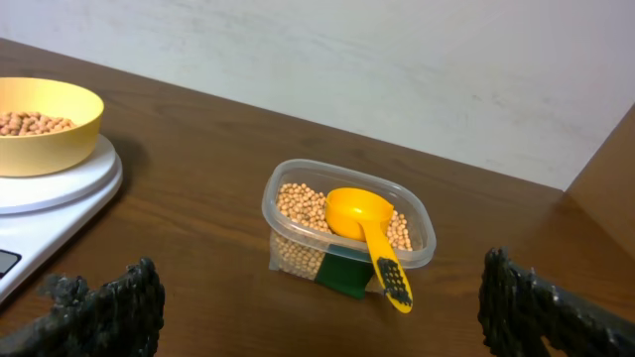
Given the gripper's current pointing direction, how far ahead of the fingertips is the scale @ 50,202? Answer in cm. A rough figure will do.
16 cm
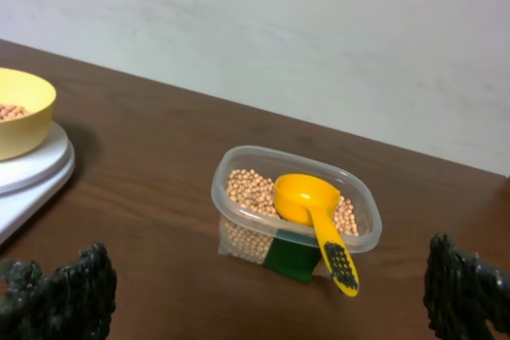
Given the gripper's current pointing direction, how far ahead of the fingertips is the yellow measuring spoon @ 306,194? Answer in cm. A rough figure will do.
20 cm
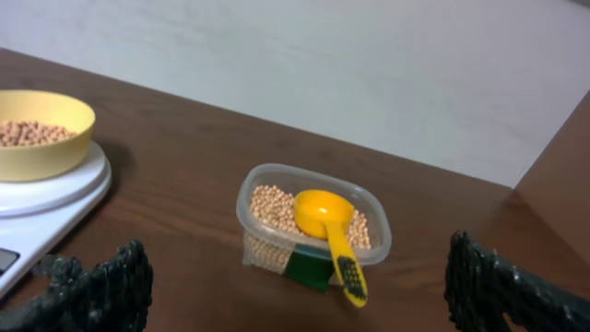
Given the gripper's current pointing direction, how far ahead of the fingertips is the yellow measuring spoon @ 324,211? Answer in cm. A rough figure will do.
20 cm
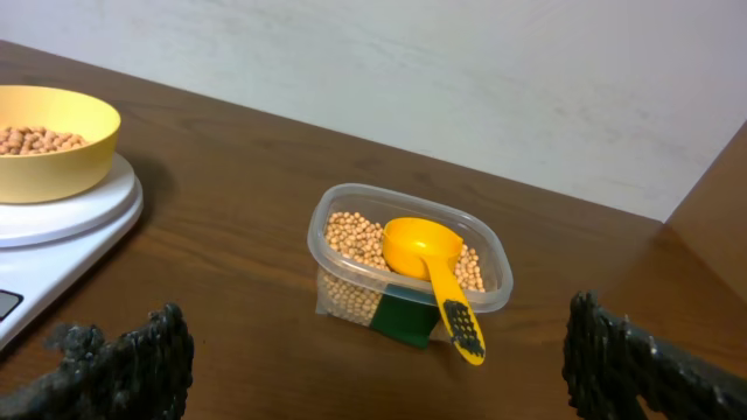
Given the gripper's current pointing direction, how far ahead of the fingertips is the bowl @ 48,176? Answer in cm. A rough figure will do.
16 cm
